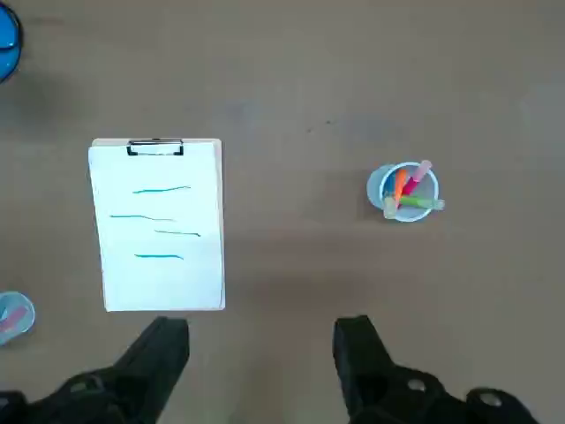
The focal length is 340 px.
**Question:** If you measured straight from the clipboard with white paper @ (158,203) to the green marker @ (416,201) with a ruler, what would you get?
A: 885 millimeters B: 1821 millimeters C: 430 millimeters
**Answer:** C

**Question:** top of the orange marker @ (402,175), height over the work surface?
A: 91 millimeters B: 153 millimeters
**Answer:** A

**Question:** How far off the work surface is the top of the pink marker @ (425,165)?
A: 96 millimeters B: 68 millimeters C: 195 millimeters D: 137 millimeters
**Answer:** A

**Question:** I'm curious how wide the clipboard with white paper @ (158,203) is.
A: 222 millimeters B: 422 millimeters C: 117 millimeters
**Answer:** A

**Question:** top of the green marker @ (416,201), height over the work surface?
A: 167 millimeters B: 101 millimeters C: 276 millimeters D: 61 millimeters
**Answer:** B

